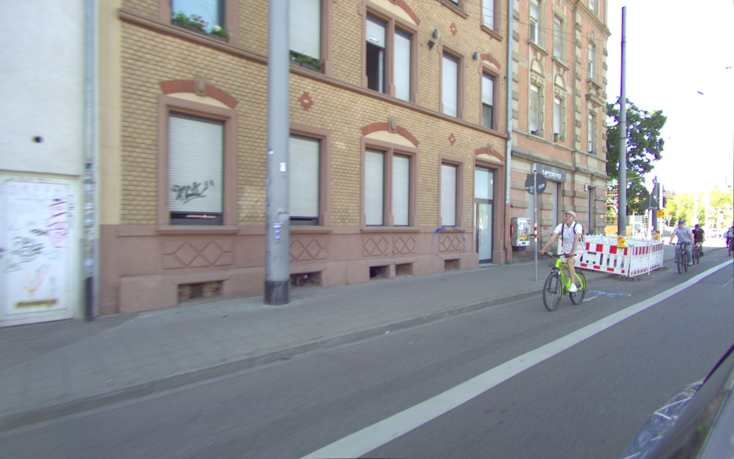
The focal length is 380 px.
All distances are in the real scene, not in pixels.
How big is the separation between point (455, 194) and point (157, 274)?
28.9 feet

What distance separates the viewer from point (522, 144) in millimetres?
14580

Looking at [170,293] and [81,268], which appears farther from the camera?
[170,293]

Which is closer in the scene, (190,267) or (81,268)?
(81,268)

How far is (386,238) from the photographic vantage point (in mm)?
9843

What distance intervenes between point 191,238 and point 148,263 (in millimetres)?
767

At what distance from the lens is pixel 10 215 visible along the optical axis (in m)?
5.31

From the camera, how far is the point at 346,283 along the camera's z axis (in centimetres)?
888

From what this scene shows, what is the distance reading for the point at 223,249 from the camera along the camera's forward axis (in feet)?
23.2

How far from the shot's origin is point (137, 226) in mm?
6155

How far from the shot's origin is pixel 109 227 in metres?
5.91

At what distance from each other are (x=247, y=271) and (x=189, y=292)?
107 centimetres

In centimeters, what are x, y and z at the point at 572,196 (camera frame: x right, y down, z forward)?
(992, -128, 1786)

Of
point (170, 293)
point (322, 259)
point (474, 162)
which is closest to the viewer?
point (170, 293)

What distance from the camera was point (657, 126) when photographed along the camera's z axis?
26.8 meters

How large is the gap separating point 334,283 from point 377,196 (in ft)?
8.45

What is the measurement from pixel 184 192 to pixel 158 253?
1134mm

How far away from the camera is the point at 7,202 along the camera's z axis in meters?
5.26

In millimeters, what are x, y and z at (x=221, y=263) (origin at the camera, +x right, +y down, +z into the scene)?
(-2610, 683, 7033)

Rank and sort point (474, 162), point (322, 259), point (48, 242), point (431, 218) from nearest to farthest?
point (48, 242) → point (322, 259) → point (431, 218) → point (474, 162)

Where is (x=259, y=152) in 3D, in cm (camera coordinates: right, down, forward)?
(-203, -138, 753)

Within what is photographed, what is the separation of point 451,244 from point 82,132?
9.37 meters

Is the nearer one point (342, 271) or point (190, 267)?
point (190, 267)
